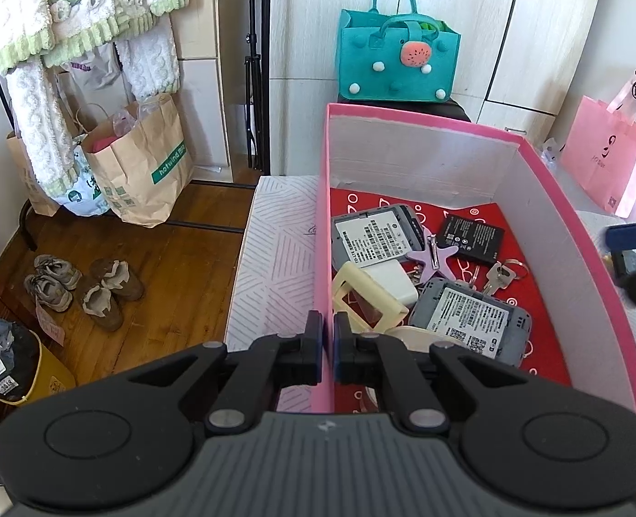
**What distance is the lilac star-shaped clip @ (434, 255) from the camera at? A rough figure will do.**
29 centimeters.

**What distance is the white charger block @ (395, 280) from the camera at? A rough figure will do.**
27 centimeters.

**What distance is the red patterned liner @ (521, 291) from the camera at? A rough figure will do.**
26 centimeters.

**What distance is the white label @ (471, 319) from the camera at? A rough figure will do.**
24 centimeters.

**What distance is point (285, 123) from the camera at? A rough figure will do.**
101 centimeters.

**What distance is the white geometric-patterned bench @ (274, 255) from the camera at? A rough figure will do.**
30 centimeters.

